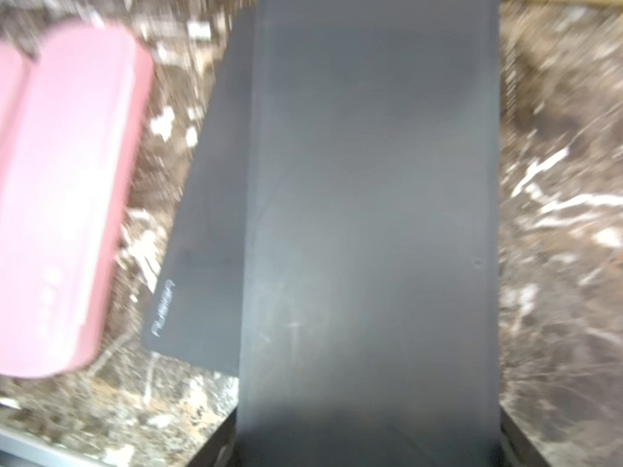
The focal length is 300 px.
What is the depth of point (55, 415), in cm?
18.6
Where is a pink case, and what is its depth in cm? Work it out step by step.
Location: (39, 315)
Edge pixels: (25, 377), (107, 26)
Span in pixels = √((107 − 25)² + (377 − 26)²) = 360 px
True span ≈ 21.4 cm
Depth = focal length × true span / span in pixels = 300 × 21.4 / 360 = 17.8 cm
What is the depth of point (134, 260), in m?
0.194
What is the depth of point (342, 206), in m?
0.083
